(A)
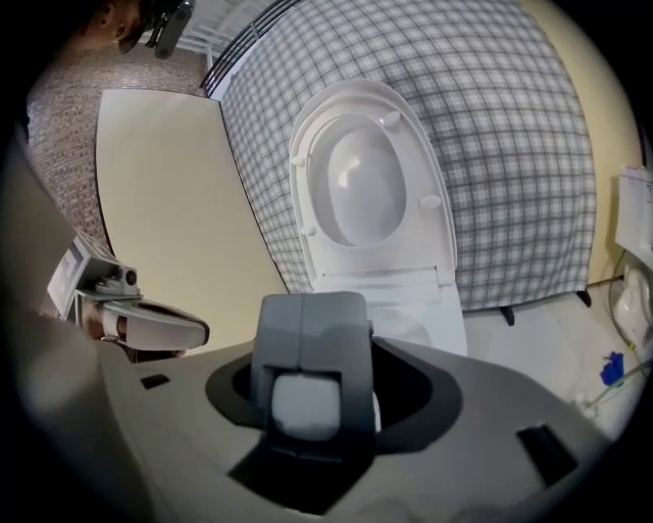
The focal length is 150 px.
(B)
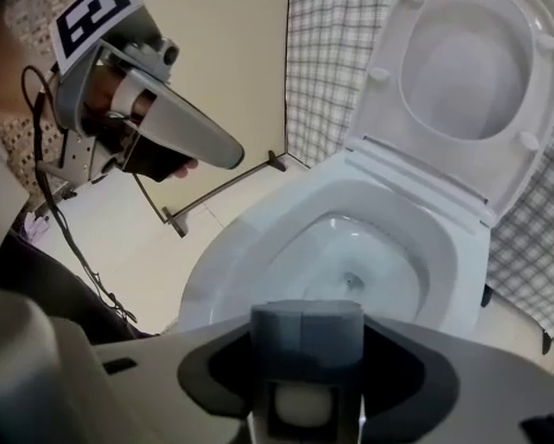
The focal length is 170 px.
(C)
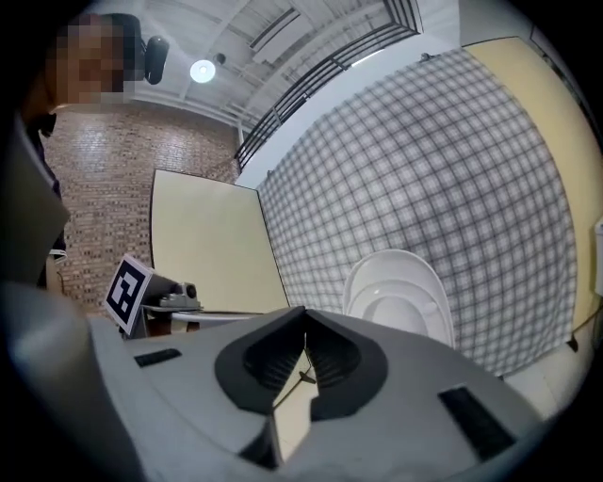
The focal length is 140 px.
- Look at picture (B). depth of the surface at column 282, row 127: 106 centimetres
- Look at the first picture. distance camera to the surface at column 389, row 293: 33 centimetres
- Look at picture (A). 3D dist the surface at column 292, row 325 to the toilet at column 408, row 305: 30 centimetres
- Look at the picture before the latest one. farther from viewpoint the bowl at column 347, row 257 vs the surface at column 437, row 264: The bowl at column 347, row 257
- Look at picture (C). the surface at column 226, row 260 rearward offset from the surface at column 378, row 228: 30 centimetres
